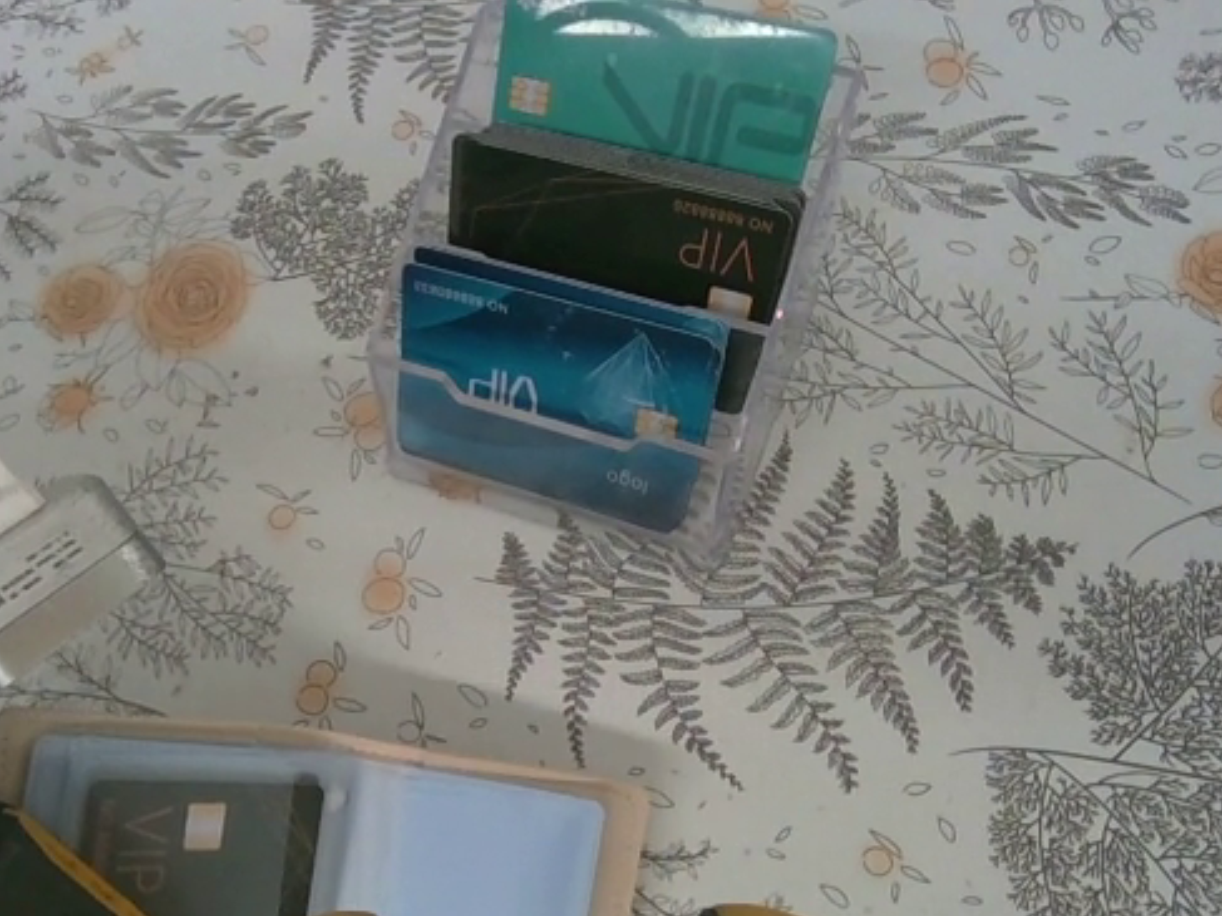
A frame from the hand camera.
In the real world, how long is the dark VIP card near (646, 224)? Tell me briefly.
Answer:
About 9.0 cm.
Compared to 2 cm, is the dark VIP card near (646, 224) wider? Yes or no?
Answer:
Yes
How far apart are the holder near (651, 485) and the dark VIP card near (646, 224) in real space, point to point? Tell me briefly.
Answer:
roughly 6.6 cm
